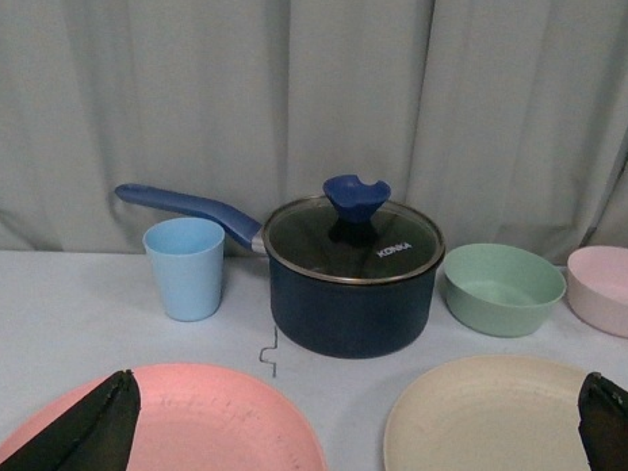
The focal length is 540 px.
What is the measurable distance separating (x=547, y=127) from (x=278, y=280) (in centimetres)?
31.9

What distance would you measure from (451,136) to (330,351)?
244 millimetres

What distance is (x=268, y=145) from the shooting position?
1.839 feet

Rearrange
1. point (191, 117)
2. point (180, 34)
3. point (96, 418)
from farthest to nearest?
point (191, 117)
point (180, 34)
point (96, 418)

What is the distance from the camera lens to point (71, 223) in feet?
2.02

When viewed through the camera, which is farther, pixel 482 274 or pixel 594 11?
pixel 482 274

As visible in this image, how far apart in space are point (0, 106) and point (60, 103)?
7.0cm

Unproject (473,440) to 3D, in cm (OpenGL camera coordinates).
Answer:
(12.1, -15.6, -40.6)

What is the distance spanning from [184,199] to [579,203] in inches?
16.93

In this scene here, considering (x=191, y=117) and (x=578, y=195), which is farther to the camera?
(x=578, y=195)

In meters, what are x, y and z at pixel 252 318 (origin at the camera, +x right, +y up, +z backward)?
(-0.063, -0.086, -0.550)

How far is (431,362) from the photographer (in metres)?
0.50

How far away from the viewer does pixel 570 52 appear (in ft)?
1.72

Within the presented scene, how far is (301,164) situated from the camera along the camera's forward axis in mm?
568

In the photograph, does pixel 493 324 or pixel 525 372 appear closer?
pixel 525 372

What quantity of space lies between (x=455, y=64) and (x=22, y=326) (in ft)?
1.60

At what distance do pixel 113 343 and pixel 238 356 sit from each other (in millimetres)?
124

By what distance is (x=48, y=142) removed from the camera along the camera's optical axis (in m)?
0.55

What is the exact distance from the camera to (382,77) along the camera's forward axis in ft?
1.71

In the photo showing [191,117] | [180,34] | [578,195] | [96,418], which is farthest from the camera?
[578,195]

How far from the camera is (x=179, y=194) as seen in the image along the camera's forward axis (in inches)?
22.51

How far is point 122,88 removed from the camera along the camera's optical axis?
0.53 m

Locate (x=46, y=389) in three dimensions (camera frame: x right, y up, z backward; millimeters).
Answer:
(-231, -133, -453)
